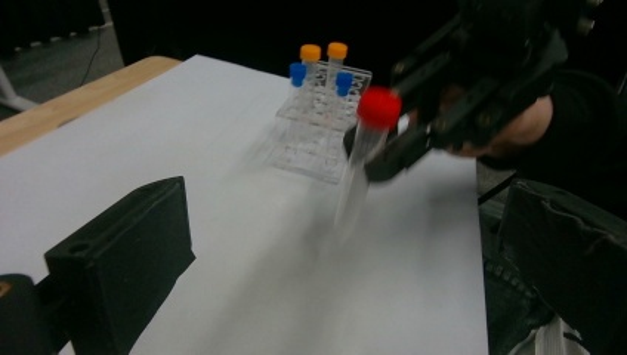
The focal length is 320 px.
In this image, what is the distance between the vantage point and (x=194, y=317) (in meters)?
0.237

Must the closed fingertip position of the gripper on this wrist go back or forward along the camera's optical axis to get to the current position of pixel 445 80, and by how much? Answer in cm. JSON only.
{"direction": "forward", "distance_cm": 9.5}

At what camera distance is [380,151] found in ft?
0.584

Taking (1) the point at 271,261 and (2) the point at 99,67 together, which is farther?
(2) the point at 99,67

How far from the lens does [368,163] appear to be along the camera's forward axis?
0.176 m

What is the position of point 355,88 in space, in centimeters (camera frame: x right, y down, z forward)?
(5.4, -11.6, 41.2)

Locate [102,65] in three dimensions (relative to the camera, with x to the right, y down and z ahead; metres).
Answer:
(-1.215, -0.649, 1.838)

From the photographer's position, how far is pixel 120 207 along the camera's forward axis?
0.069m

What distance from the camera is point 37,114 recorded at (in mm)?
434

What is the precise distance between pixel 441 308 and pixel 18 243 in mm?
356

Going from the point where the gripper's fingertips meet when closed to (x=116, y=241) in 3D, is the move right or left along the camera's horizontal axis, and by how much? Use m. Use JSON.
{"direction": "left", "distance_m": 0.046}

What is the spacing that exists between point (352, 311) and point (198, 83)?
42.1 cm

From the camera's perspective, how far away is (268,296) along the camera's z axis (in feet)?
0.840

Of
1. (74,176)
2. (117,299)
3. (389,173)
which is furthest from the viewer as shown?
(74,176)

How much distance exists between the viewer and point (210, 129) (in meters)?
0.420

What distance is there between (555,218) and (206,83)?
20.57 inches

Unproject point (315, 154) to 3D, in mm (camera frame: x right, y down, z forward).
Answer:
(3, -27, 364)

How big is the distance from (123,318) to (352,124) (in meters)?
0.302

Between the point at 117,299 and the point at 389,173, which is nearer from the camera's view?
the point at 117,299

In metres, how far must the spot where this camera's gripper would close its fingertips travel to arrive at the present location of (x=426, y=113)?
0.136

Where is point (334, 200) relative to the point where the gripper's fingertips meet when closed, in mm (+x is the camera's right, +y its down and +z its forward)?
(14, 16, 234)

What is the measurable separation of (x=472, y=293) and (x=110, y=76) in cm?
61.1

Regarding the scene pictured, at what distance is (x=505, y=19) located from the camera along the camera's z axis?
0.175 m

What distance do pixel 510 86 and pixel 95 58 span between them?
91.12 inches

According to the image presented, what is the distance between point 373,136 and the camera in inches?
6.67

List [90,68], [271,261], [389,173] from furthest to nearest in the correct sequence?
[90,68], [271,261], [389,173]

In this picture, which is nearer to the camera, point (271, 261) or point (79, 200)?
point (271, 261)
